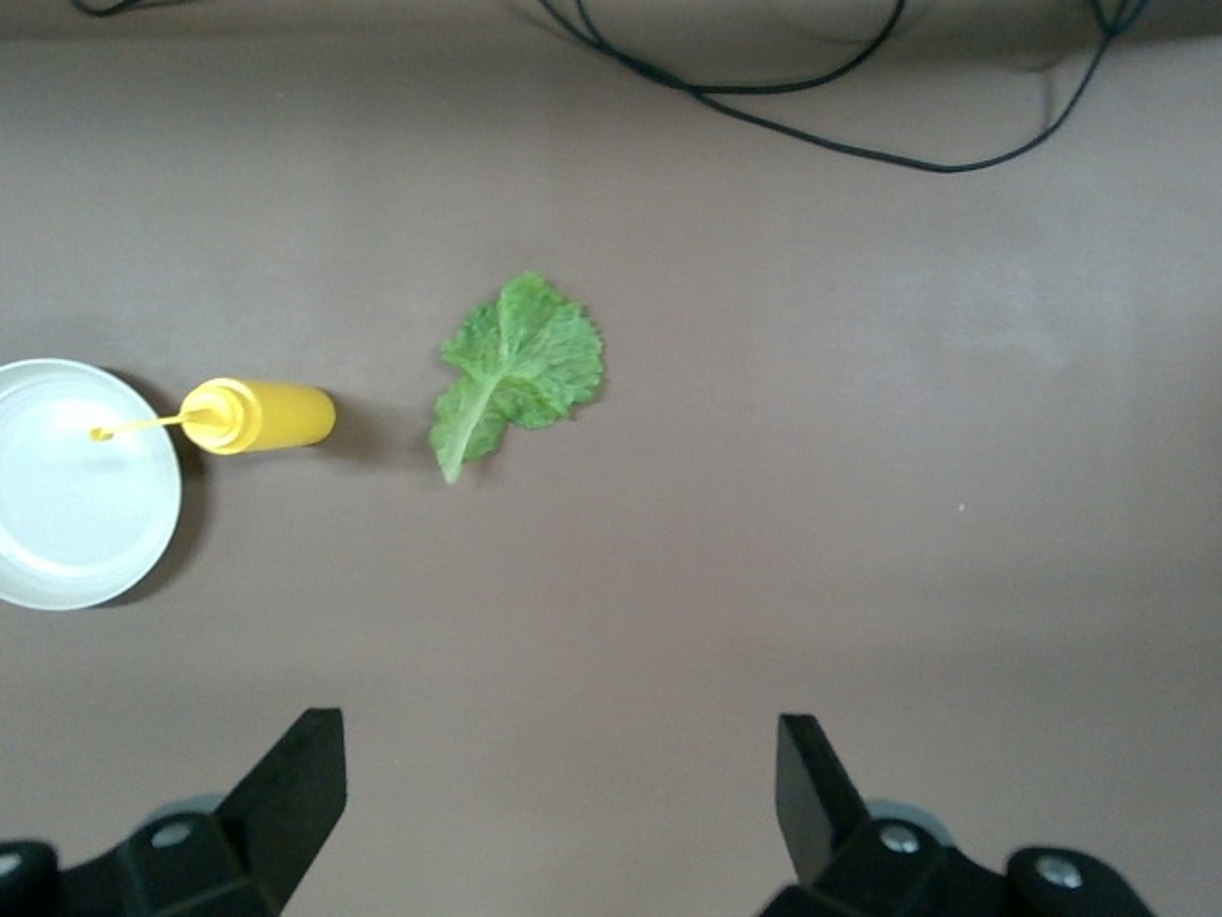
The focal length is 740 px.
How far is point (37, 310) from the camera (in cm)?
59.4
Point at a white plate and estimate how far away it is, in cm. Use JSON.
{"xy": [86, 507], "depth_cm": 59.6}
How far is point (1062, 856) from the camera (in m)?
0.10
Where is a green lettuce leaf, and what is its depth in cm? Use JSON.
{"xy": [527, 348], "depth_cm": 58.3}
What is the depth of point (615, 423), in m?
0.60
